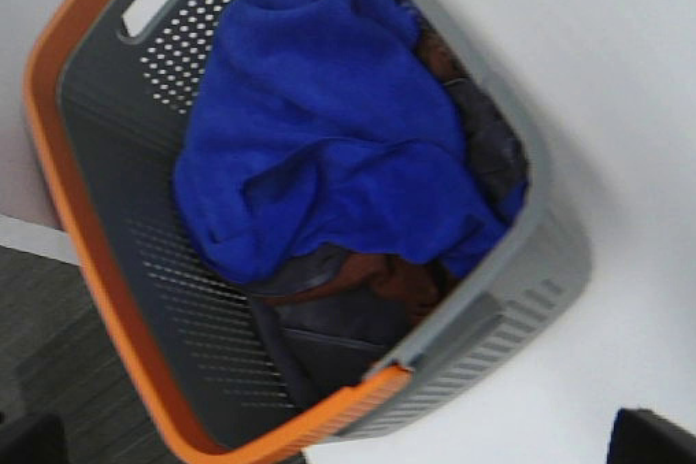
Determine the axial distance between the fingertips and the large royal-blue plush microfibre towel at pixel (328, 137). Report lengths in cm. 39.0 centimeters
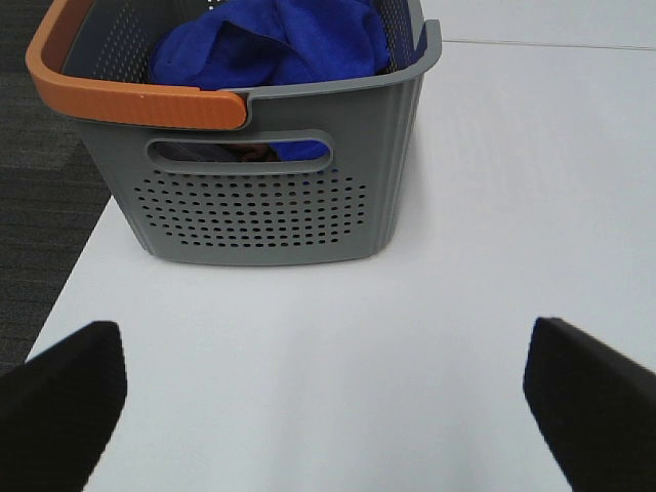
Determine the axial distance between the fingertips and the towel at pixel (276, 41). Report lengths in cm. 42.2 centimeters
